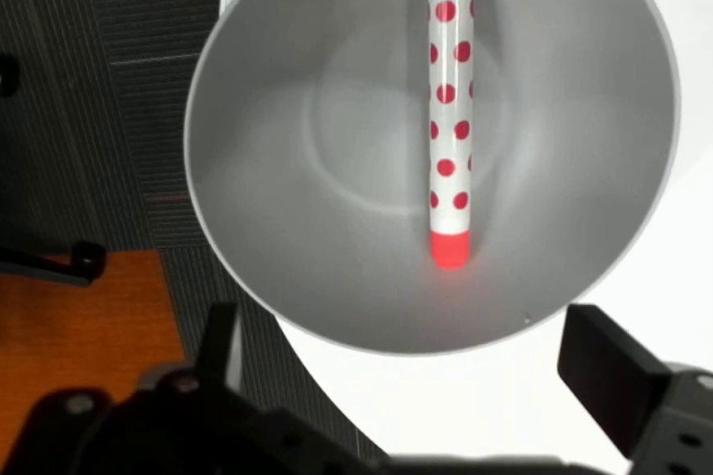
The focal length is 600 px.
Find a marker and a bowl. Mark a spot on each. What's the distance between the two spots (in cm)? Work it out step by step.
Marker: pixel (449, 127), depth ≈ 25.5 cm
Bowl: pixel (266, 150), depth ≈ 26.8 cm
Offset across the image ≈ 7.9 cm
Depth offset = 26.8 − 25.5 = 1.3 cm
Distance = √(offset across the image² + depth offset²) = √(7.9² + 1.3²) = 8.0 cm
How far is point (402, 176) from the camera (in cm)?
28.5
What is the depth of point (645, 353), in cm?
12.8
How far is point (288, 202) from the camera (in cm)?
27.8
